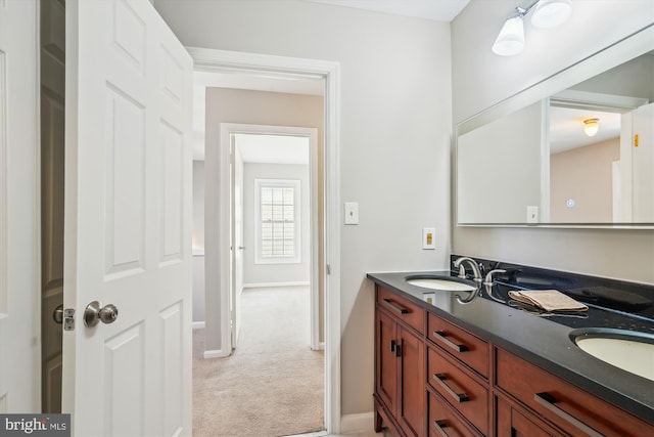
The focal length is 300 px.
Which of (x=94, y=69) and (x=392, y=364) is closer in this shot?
(x=94, y=69)

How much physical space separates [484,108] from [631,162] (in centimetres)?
81

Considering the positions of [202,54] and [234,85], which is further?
[234,85]

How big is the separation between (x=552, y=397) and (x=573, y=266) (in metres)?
0.75

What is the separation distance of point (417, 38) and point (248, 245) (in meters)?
4.93

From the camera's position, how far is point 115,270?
106cm

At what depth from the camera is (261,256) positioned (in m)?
6.08

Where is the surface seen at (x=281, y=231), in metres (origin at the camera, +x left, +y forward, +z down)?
(0.93, 6.23, 0.27)

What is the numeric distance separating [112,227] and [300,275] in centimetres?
531

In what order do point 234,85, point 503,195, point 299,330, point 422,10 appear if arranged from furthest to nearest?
point 299,330
point 234,85
point 422,10
point 503,195

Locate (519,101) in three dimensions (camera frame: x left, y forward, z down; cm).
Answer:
(-94, 148, -57)

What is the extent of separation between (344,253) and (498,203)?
873mm

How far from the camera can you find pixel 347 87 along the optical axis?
183cm

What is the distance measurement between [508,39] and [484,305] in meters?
1.22

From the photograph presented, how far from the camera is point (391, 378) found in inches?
63.0

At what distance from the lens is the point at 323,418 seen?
189cm

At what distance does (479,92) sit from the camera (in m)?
1.74

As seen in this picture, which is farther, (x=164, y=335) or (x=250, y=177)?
(x=250, y=177)

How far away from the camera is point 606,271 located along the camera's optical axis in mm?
1119

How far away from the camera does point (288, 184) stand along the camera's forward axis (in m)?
6.15

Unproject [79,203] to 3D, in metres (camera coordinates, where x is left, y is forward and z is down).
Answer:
(0.74, 0.91, -0.05)

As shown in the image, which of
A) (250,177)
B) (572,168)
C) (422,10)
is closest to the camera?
(572,168)

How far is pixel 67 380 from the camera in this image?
88 cm
